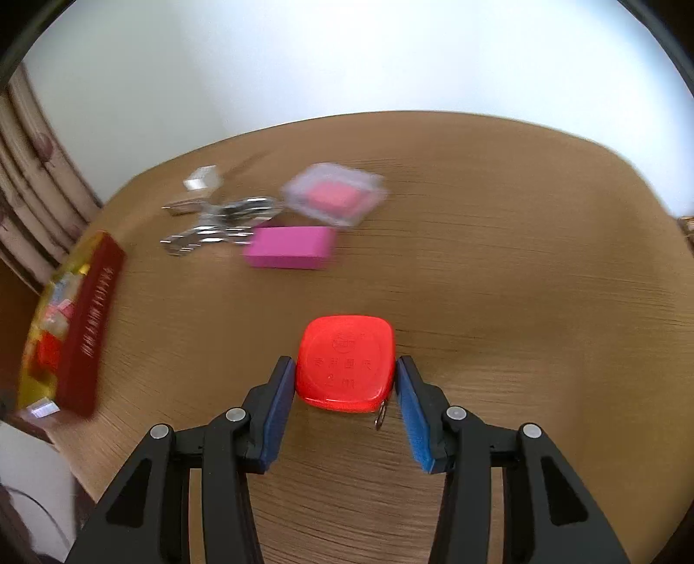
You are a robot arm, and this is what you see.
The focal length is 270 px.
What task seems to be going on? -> The gripper seems to be picking up or moving a small red object.
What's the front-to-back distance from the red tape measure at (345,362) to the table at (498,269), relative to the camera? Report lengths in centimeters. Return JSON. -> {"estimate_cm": 6.0}
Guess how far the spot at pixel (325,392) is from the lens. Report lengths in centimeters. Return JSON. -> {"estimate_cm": 11.1}
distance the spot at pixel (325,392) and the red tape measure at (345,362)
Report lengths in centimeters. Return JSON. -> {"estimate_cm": 1.7}
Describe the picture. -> A gripper holds a small red rounded-square object over a brown wooden table, with a pink block, a clear case, metal clips and a dark red box of small items further away.
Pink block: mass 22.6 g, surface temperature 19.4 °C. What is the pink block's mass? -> The pink block's mass is 22.6 g.
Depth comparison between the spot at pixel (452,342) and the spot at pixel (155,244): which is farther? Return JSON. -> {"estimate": "spot at pixel (155,244)"}
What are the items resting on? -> Table
